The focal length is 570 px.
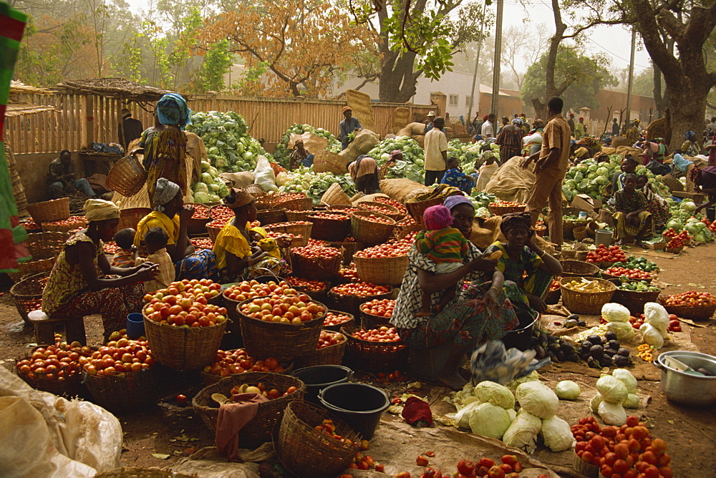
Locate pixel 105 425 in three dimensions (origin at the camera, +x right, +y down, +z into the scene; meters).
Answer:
(-1.25, 0.93, 2.82)

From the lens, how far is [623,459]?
3.03 meters

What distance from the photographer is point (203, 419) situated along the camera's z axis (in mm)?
3178

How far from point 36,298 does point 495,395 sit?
3947mm

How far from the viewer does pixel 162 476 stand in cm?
229

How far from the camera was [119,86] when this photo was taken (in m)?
12.1

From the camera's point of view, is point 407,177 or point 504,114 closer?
point 407,177

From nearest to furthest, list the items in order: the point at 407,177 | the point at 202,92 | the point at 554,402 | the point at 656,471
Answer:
the point at 656,471
the point at 554,402
the point at 407,177
the point at 202,92

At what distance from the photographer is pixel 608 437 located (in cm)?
327

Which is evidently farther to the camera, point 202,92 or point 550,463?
point 202,92

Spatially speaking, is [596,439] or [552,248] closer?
[596,439]

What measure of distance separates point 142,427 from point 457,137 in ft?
68.9

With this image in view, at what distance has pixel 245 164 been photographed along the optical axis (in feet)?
41.5

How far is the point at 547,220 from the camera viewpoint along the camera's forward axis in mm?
9422

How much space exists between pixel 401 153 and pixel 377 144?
69.2 inches

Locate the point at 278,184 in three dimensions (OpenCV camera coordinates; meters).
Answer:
(-1.63, -1.12, 11.61)

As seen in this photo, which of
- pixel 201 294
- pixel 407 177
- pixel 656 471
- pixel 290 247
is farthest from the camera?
pixel 407 177

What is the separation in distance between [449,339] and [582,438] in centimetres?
113

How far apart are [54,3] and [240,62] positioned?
17.4 m

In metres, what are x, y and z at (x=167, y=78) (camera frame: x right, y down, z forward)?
(-8.96, -7.55, 26.70)

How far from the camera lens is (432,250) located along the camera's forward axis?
164 inches

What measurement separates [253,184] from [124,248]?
20.6 feet

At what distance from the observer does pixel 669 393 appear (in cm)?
412
